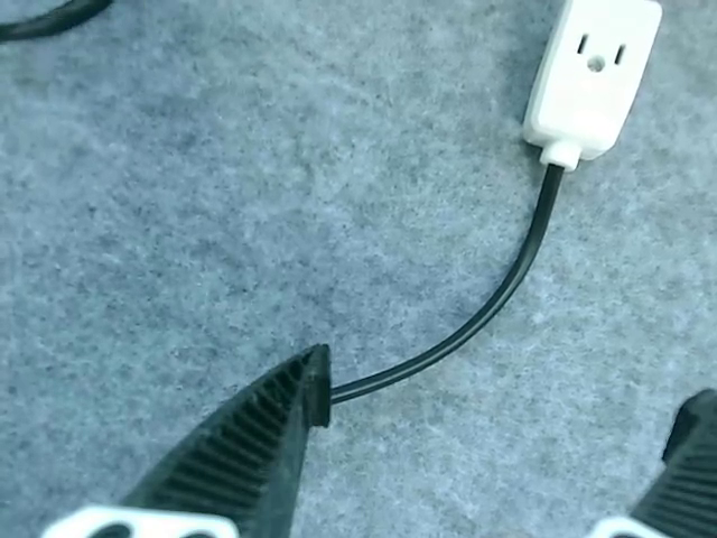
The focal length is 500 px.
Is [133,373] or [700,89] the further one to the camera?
[700,89]

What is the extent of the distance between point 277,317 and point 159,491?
0.259 ft

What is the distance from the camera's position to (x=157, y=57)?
0.546 feet

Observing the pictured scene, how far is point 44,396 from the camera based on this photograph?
0.477 ft

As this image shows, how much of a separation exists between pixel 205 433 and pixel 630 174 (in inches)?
6.21

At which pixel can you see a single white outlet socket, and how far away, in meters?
(593, 70), 0.156 meters

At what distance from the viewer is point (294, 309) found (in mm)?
156

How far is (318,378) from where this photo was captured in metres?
0.115

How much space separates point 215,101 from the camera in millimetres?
166

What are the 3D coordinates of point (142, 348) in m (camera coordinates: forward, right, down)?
(0.150, -0.068, 0.023)

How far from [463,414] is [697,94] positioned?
0.142m

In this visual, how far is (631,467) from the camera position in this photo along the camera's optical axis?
0.518 ft

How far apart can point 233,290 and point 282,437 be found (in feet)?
0.227

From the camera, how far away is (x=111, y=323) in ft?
0.494

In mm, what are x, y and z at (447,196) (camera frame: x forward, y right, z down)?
(167, 25, -24)

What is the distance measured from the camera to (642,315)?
0.166m

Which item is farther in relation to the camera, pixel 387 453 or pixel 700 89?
pixel 700 89
